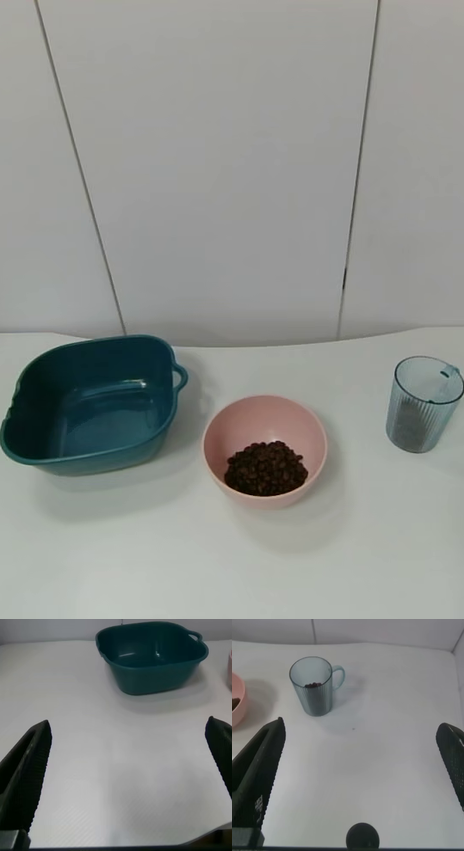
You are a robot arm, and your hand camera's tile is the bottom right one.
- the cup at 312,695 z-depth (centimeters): 40.2
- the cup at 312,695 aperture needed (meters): 0.091
